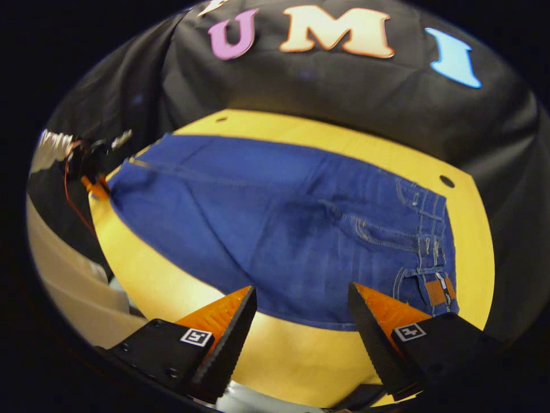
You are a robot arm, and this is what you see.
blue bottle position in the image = no blue bottle in view
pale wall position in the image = not visible
the black cloth wall at pixel (335,86) camera depth = 42.5 cm
the spot at (235,82) range from camera = 58.2 cm
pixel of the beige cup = not in frame
the spot at (165,193) vs the spot at (439,292) depth delta = 21.6 cm
